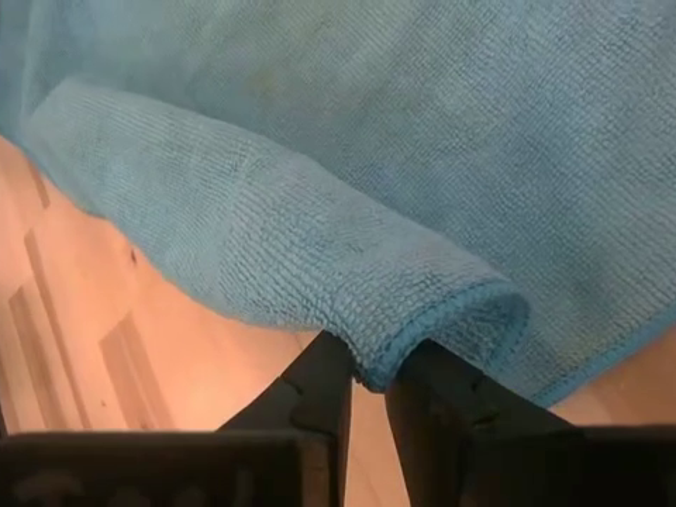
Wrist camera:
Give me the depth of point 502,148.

0.148 m.

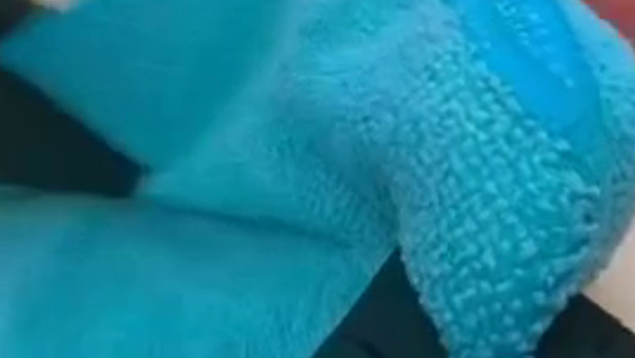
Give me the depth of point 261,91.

0.154 m.

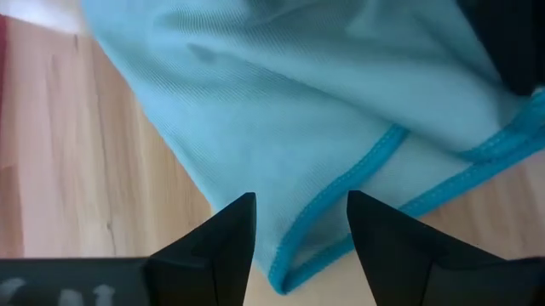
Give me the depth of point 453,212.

0.103 m.

